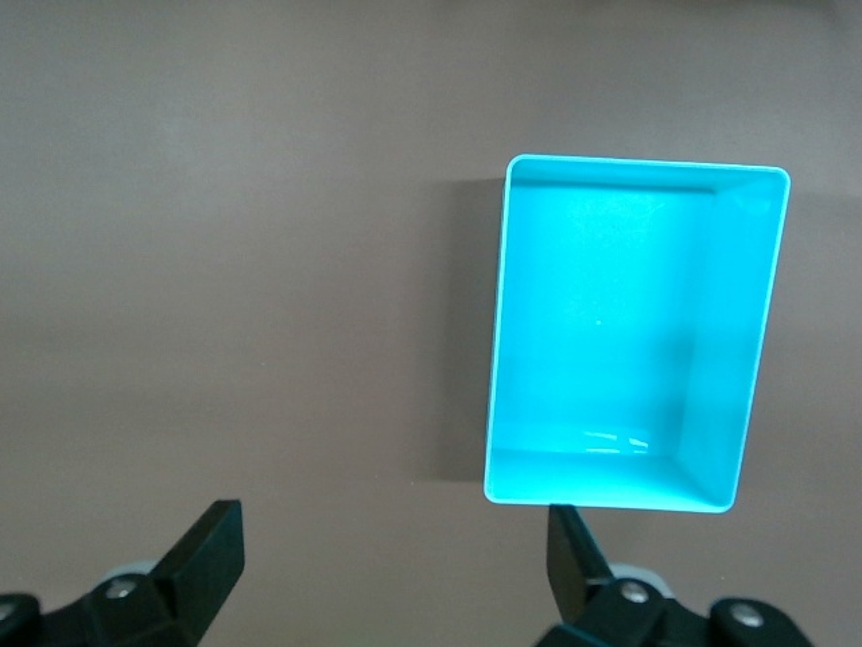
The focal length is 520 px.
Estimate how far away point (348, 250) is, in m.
0.557
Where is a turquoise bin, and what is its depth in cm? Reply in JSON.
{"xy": [636, 276], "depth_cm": 55.4}
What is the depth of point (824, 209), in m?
0.542
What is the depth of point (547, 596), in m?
0.628
